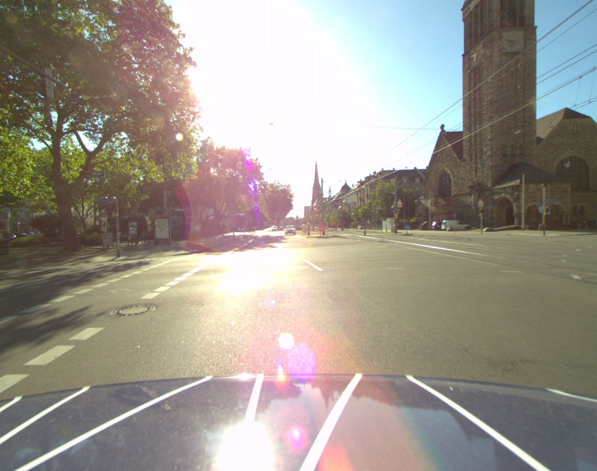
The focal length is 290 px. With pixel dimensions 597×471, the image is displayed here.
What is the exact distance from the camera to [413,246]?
64.3 ft

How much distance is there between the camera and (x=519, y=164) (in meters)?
50.8

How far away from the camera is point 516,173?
49901 mm

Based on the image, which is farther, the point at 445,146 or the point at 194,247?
the point at 445,146

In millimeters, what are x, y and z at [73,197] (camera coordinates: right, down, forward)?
(-15949, -2642, 18370)

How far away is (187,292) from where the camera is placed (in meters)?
6.85

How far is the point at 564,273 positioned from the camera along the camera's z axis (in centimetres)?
1005

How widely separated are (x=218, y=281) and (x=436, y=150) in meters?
71.1

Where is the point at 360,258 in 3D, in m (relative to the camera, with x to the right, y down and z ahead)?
(2.68, 1.04, 13.72)

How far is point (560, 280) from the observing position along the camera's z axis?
8927 mm

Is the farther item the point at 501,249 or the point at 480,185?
the point at 480,185

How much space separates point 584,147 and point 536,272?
6175 centimetres

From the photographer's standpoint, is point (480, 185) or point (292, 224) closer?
point (292, 224)

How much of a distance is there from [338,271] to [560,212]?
5252 cm

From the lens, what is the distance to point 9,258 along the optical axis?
15.4 metres

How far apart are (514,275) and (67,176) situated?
30556 mm

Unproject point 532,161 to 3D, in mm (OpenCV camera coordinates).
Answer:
(37341, -12069, 52603)

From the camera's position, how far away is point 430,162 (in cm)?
7053

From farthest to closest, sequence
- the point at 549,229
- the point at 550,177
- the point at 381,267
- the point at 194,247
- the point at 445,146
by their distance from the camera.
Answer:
the point at 445,146
the point at 550,177
the point at 549,229
the point at 194,247
the point at 381,267

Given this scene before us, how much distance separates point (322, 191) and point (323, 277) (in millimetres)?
30332

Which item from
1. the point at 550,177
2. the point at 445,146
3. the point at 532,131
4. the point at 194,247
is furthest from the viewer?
the point at 445,146

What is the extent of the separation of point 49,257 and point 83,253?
6.07 feet

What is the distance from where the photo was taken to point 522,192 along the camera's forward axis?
46985mm
